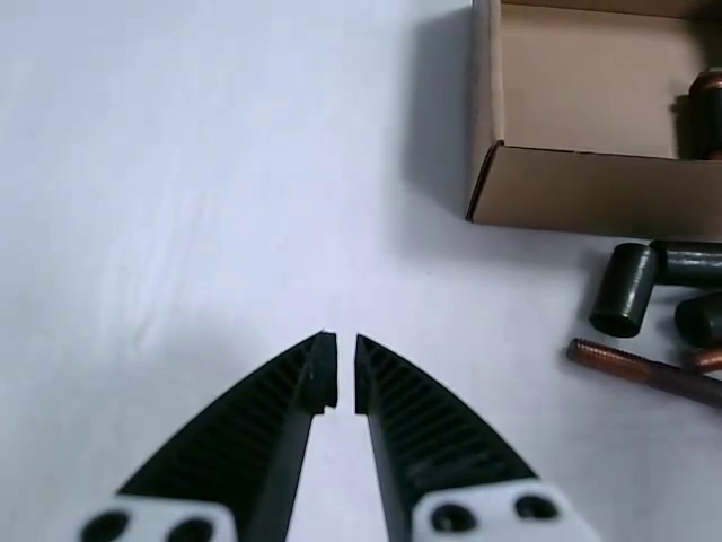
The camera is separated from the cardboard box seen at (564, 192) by 20.0 cm.
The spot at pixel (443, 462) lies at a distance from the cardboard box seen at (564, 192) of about 14.5 cm.
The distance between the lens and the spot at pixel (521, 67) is 26.9 cm.
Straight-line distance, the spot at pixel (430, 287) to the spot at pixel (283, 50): 16.2 cm.
